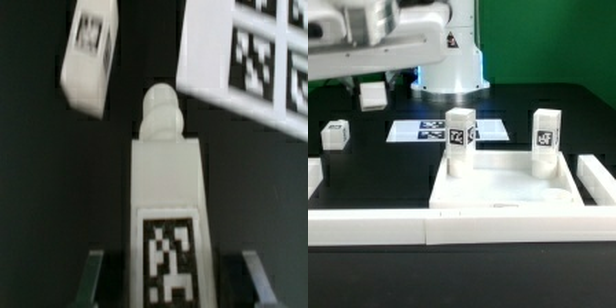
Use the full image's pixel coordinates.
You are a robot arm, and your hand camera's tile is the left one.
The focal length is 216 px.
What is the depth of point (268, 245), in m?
0.203
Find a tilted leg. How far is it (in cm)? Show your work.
Pixel: (90, 55)
Edges: (65, 52), (111, 60)
Apparent size = √((111 - 65)² + (60 - 52)²) = 47 px
True size ≈ 4.1 cm
Depth = focal length × true size / apparent size = 216 × 4.1 / 47 = 18.8 cm
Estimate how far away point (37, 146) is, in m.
0.200
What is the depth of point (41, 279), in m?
0.183
